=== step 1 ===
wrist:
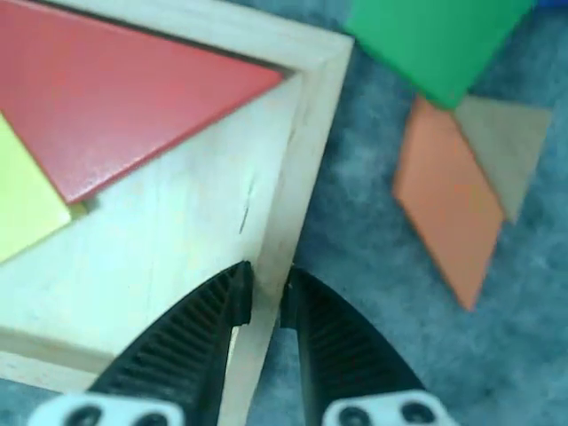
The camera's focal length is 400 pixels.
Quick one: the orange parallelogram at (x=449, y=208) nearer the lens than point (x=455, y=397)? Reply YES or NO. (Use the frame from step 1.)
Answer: YES
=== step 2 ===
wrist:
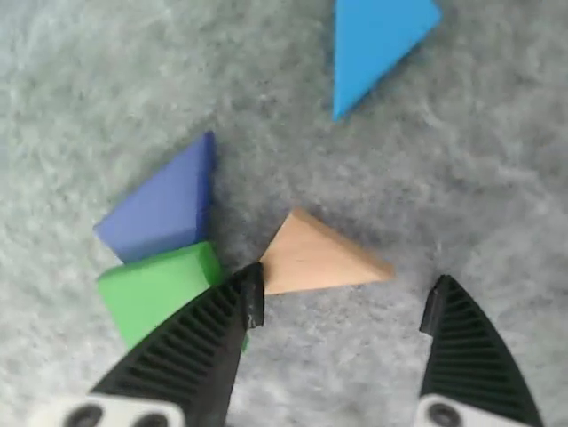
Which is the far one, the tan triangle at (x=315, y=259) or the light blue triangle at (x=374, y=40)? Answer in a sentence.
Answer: It's the tan triangle.
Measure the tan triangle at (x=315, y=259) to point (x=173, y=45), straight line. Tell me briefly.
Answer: Best guess: 7.2 cm.
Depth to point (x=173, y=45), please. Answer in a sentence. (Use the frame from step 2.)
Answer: I'd estimate 11.2 cm.
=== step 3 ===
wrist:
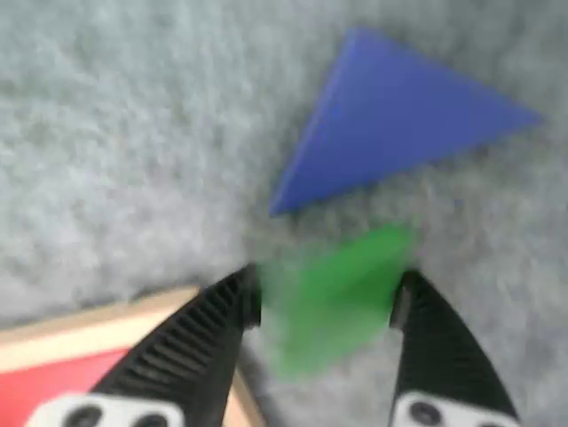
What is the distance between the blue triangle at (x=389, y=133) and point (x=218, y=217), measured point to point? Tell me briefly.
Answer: 5.1 cm
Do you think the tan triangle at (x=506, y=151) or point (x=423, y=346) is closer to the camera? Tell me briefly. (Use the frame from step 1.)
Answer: Looks like the tan triangle at (x=506, y=151).
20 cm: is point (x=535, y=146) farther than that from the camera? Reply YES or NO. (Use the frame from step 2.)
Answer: NO
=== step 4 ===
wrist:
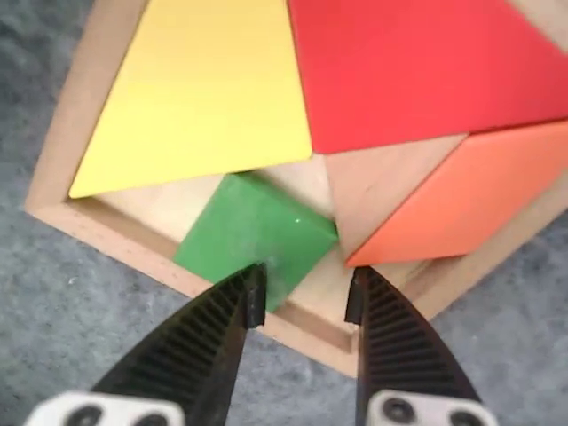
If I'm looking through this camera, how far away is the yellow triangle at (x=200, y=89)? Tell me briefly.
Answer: Approximately 9.8 cm.
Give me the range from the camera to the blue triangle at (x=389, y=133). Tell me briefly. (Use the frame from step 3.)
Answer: Estimated at 9.2 cm.
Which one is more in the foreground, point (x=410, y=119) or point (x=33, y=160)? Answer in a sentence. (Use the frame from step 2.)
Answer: Point (x=410, y=119) sits closer.
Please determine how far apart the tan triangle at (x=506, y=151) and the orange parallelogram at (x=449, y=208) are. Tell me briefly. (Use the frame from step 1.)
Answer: Somewhere around 2.4 cm.
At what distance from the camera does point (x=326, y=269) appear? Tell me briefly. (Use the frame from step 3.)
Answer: Approximately 9.9 cm.
